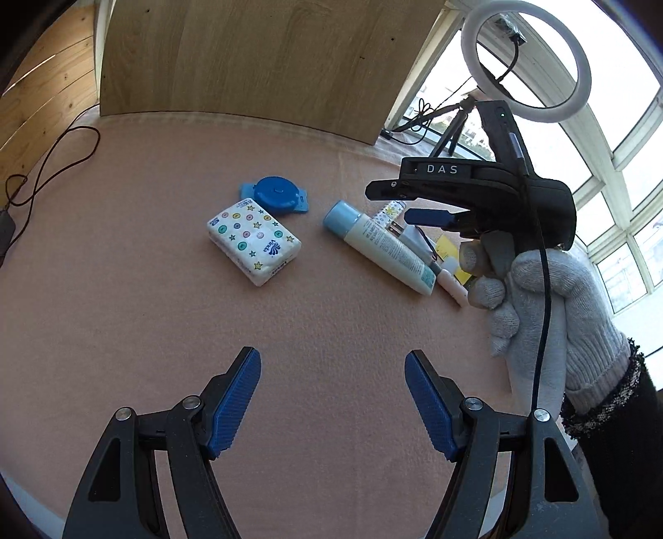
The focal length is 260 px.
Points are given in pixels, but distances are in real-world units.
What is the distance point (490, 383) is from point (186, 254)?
0.37 m

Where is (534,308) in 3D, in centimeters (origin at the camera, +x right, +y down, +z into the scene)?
(13.2, 1.7, 12.8)

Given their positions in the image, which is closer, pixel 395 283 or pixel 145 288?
pixel 145 288

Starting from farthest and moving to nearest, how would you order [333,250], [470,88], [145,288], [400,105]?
[400,105], [470,88], [333,250], [145,288]

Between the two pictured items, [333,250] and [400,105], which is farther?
[400,105]

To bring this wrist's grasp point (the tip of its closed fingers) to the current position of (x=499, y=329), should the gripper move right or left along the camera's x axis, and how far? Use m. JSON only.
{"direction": "right", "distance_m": 0.114}

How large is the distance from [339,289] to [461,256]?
0.12 m

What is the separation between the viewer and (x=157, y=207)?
218 millimetres

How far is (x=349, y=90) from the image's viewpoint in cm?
33.0

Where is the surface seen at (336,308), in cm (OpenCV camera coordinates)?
(0.3, 2.4, 23.8)

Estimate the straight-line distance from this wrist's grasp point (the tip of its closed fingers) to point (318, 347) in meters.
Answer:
0.09

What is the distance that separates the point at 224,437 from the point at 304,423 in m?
0.13

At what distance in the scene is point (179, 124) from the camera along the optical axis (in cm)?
28.9

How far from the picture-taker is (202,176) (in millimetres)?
256

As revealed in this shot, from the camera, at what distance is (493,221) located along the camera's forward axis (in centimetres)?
15.1

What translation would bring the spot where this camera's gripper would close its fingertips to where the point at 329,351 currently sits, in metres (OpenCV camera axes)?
(-0.003, 0.024, 0.085)

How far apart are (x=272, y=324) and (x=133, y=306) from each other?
0.418 ft

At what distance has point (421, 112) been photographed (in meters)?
0.42

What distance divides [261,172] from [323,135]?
16.3 centimetres

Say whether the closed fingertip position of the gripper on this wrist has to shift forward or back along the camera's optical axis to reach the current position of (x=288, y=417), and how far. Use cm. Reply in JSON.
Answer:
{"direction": "forward", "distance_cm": 4.8}

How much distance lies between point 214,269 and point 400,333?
0.19 m

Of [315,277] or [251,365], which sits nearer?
[251,365]

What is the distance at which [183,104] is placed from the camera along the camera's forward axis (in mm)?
296

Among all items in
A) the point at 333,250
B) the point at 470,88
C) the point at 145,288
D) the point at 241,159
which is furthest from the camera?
the point at 470,88

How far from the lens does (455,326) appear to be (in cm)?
28.1

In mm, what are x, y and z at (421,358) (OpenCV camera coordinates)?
(39, 33, 103)

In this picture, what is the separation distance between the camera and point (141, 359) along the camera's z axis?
155 millimetres
